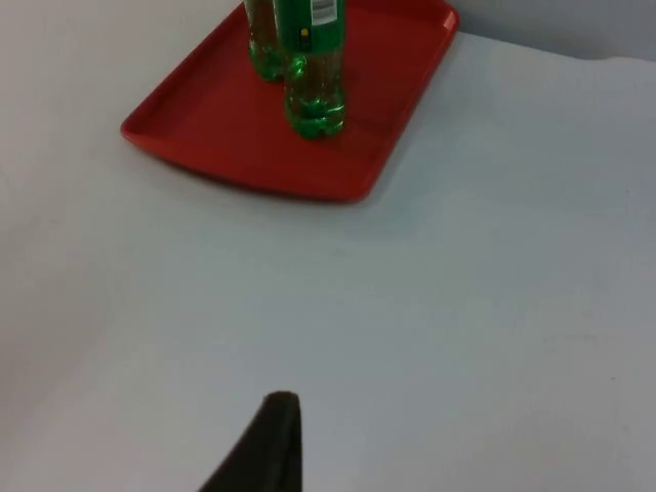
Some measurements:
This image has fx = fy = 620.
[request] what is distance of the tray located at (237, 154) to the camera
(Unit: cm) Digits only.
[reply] 59.8
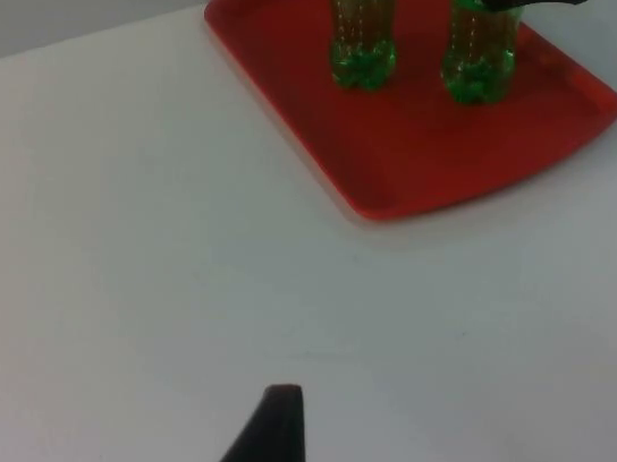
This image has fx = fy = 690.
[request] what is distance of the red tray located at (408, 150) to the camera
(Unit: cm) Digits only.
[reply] 57.8
